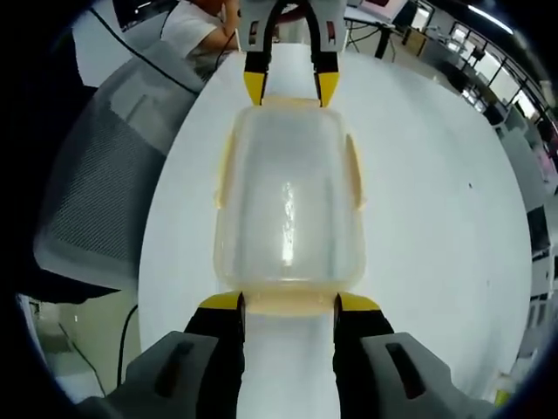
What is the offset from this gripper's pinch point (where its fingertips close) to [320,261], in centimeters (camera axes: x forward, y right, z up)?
(4.5, 2.2, 0.8)

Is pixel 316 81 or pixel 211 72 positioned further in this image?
pixel 211 72

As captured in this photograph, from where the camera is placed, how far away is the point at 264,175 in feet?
0.71

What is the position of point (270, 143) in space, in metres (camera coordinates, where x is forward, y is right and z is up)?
(0.234, -0.020, 0.092)

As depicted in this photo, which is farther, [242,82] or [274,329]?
[242,82]

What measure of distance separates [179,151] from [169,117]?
0.13m

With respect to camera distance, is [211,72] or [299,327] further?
[211,72]

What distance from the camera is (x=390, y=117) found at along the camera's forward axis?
0.28 meters

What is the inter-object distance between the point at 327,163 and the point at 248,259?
14.7 centimetres

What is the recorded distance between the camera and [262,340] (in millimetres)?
169

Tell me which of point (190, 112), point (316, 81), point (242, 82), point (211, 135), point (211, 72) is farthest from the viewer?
point (211, 72)

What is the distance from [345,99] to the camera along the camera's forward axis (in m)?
0.30

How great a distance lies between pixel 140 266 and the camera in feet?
0.63

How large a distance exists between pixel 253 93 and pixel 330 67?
0.267ft

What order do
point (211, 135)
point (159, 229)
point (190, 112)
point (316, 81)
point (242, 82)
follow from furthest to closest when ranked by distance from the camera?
point (242, 82) > point (190, 112) > point (211, 135) > point (159, 229) > point (316, 81)

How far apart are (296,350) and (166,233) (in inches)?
8.50

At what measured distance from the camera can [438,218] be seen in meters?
0.22

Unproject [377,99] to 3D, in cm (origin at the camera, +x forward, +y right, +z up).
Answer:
(30.5, 19.7, 24.3)

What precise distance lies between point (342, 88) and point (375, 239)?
0.31 m

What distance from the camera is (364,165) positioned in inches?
9.55

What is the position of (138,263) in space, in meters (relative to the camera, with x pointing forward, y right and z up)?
(0.203, -0.219, -0.075)

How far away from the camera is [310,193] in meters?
0.20

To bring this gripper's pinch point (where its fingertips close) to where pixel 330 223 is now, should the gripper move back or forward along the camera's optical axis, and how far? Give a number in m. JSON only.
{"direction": "forward", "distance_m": 0.062}

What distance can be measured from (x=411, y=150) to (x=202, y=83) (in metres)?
0.46

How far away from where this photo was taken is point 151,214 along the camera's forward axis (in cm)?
21.8

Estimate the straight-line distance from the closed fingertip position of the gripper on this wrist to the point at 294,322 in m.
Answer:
0.08

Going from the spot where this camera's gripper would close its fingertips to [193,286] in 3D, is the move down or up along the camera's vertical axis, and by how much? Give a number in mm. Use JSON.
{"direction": "down", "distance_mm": 32}
